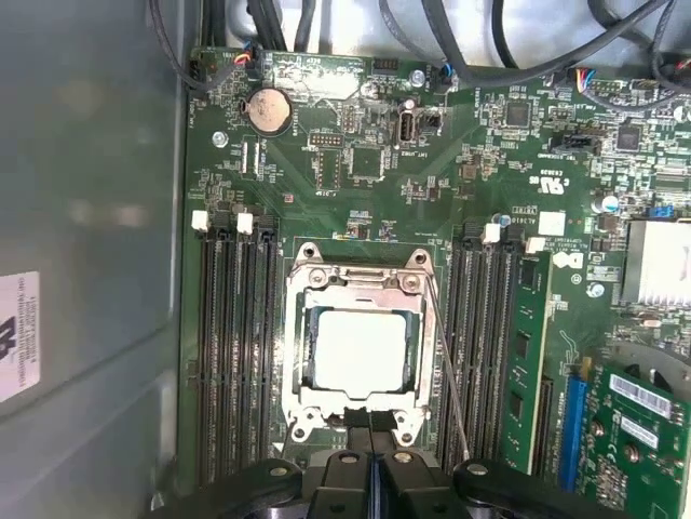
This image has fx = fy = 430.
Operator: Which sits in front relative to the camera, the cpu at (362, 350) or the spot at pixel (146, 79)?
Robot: the spot at pixel (146, 79)
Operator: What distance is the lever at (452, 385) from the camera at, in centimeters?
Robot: approximately 21.5 centimeters
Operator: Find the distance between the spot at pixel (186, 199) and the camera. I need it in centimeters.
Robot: approximately 21.2 centimeters
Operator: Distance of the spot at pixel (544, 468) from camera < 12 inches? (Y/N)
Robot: Y
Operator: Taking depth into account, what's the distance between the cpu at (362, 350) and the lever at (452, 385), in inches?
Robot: approximately 1.9 inches
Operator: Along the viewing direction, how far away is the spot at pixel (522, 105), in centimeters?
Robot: approximately 21.4 centimeters
